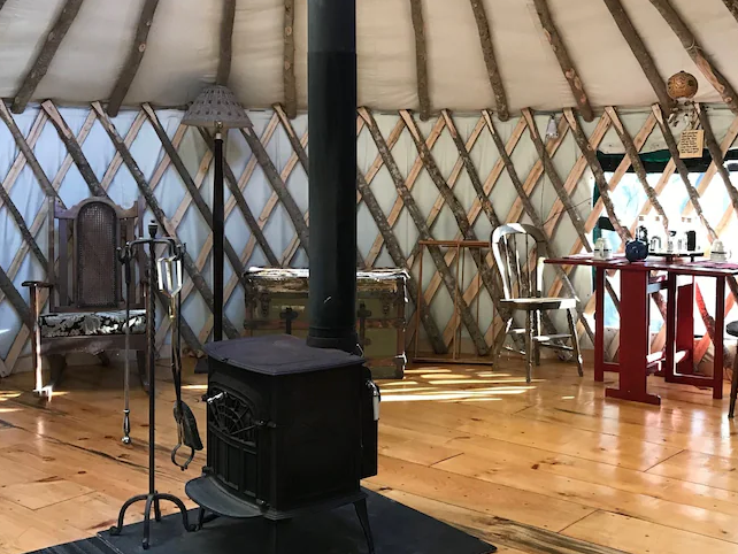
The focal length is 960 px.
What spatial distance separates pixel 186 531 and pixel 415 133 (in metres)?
3.21

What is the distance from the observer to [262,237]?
5720 mm

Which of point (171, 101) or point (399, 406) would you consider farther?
point (171, 101)

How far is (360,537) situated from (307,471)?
0.36 metres

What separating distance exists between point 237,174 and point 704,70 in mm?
2737

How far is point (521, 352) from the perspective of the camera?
566 centimetres

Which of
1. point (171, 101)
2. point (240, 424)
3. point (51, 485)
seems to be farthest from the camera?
point (171, 101)

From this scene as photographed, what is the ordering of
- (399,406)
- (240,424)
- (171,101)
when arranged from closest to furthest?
(240,424) → (399,406) → (171,101)

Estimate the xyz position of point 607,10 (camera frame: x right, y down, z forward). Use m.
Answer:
(1.14, -1.27, 4.50)

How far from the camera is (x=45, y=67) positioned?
484 centimetres

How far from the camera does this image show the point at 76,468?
11.9 ft

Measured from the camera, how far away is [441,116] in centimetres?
555

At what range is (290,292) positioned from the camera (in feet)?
16.9

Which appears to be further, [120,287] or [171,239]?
[120,287]

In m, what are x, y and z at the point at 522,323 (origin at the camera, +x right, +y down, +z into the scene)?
(0.91, 0.27, 5.63)

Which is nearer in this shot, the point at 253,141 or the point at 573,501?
the point at 573,501

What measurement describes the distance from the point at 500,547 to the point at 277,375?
860 mm

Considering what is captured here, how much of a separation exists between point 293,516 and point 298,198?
3465 millimetres

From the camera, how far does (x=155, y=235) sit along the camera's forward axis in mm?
3014

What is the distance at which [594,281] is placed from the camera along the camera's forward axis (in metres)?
5.10

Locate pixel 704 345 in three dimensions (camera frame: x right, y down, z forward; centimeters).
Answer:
(178, 36, 501)

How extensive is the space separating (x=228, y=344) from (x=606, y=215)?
2935mm

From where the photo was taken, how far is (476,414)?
4.36 metres
